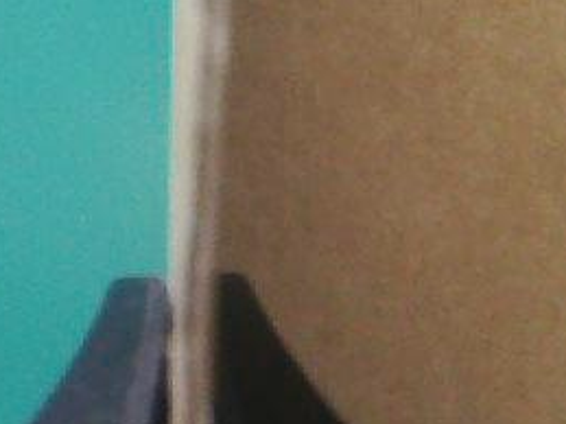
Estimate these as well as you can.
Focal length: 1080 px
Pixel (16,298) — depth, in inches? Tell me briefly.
Pixel (16,298) lies at roughly 16.6 inches from the camera.
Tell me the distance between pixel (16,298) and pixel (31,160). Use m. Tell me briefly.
The real-world distance between pixel (16,298) and pixel (31,160) is approximately 0.055 meters.
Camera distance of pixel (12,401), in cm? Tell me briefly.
From the lens, pixel (12,401) is about 42.7 centimeters away.
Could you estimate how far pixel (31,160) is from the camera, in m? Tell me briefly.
The z-distance from the camera to pixel (31,160) is 0.410 meters.
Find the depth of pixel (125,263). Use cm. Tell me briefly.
The camera is separated from pixel (125,263) by 38.6 centimeters.
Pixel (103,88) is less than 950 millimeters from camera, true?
yes
